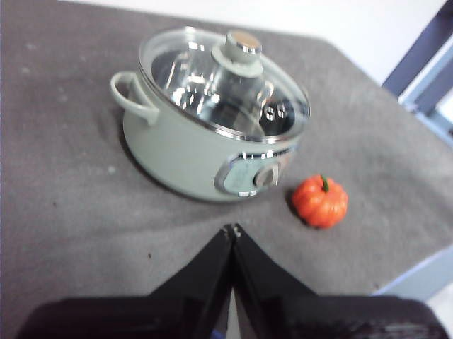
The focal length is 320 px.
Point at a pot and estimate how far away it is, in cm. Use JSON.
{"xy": [191, 141], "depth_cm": 35.9}
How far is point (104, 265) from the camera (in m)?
0.343
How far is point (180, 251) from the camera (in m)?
0.387
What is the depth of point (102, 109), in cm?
50.2
